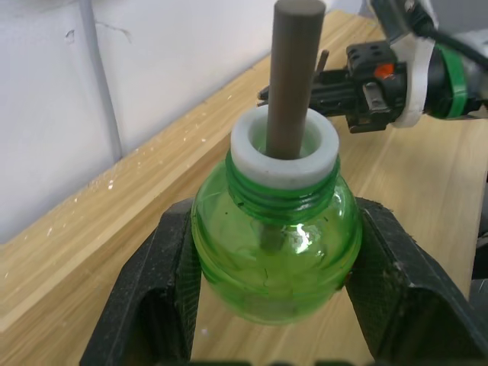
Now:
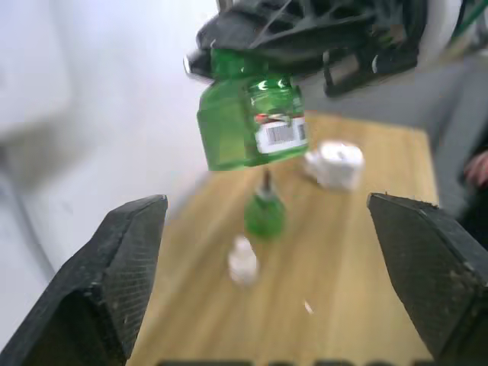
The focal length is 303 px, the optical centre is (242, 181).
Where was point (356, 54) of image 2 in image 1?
moved
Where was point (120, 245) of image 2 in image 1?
on the gripper
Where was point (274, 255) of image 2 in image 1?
hidden
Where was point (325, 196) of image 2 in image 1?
hidden
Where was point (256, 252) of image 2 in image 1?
hidden
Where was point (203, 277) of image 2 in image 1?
hidden
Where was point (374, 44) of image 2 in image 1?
moved
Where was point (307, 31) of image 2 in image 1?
moved
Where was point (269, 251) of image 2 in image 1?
hidden
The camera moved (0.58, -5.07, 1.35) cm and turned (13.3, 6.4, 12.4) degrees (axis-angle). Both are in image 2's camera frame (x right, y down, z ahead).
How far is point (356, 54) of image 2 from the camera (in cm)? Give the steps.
In image 1: it moved, so can't triangulate
Depth by eye ~ 12.3 cm
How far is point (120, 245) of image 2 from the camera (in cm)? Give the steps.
In image 1: it moves with the camera, so can't triangulate
Depth by eye ~ 6.6 cm
